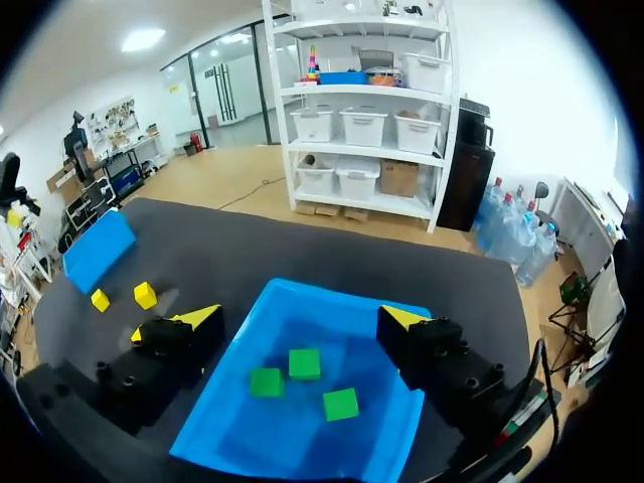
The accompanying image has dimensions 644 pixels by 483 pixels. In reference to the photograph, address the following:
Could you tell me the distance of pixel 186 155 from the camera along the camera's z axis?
3.57 m

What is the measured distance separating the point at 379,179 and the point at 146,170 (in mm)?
3899

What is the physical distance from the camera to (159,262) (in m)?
0.36

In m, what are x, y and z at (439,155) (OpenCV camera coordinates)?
(0.807, -0.491, 1.073)

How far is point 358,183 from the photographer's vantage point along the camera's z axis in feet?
4.55

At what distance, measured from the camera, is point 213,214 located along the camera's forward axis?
466 millimetres

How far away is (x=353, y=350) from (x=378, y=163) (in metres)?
1.44

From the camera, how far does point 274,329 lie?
22.9 cm

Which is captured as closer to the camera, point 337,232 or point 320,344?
point 320,344

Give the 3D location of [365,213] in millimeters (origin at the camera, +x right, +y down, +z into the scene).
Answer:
(414, -152, 1511)

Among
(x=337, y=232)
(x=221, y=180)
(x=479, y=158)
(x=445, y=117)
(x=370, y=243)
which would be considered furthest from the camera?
(x=221, y=180)

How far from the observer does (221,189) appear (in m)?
2.14

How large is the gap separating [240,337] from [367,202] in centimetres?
139.2

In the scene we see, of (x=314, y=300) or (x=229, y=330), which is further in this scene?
(x=229, y=330)

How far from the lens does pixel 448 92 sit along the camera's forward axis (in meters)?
0.83

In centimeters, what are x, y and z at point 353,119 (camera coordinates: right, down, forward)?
(27.1, -70.0, 113.5)

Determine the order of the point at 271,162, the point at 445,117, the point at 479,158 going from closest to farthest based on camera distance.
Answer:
the point at 479,158 → the point at 445,117 → the point at 271,162

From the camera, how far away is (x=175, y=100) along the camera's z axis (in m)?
3.00

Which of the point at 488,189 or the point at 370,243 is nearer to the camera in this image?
the point at 370,243

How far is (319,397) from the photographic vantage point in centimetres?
17.3

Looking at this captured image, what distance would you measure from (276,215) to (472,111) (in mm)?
1674

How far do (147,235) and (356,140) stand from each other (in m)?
1.23

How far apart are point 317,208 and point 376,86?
1001 millimetres
